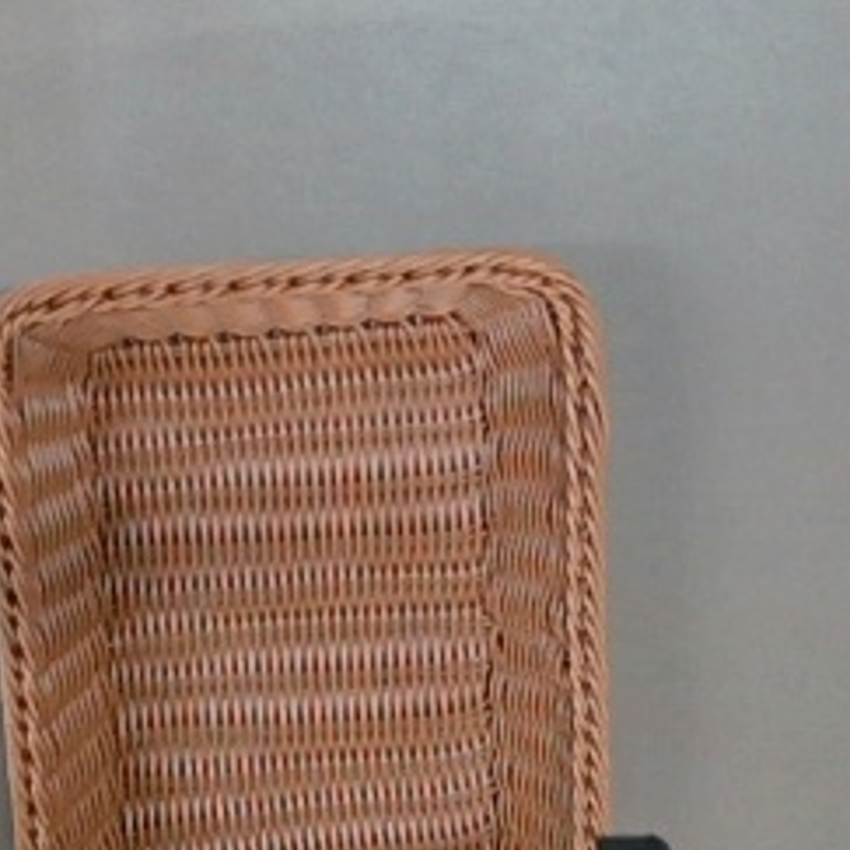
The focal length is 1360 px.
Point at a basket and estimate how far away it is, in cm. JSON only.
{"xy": [292, 491], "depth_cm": 58.7}
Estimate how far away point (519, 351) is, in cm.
55.4
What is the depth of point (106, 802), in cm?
59.8
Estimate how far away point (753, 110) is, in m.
0.569
